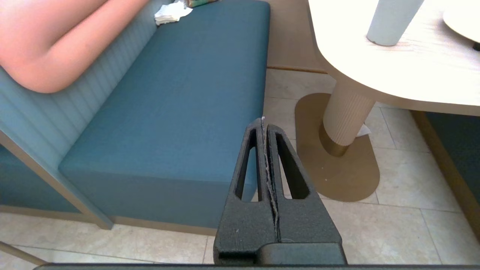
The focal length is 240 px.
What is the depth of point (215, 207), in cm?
68.8
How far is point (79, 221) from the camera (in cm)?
96.7
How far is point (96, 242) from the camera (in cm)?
92.1
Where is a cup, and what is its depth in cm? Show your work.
Pixel: (391, 20)
Edge pixels: (374, 13), (408, 25)
Apparent size = sqrt((408 - 374)^2 + (25 - 13)^2) = 36 px
Actual size ≈ 6.4 cm
Distance = focal length * actual size / apparent size = 240 * 6.4 / 36 = 42.7 cm
